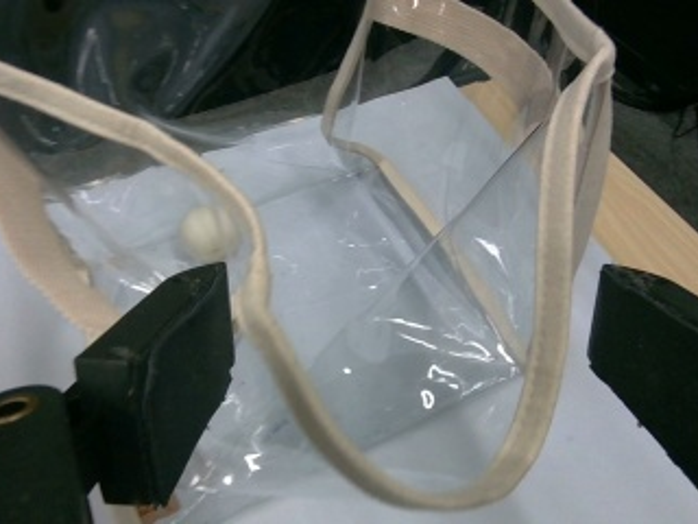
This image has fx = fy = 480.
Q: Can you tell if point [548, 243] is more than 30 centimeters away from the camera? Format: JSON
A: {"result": false}
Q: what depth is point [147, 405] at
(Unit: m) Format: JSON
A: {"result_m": 0.065}
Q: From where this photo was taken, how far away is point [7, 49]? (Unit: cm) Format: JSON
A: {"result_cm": 19.0}
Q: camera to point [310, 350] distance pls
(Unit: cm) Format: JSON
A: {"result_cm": 30.8}
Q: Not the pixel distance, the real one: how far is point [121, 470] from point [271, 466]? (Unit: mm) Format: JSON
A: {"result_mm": 222}
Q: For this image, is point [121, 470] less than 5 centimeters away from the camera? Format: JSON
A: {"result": false}
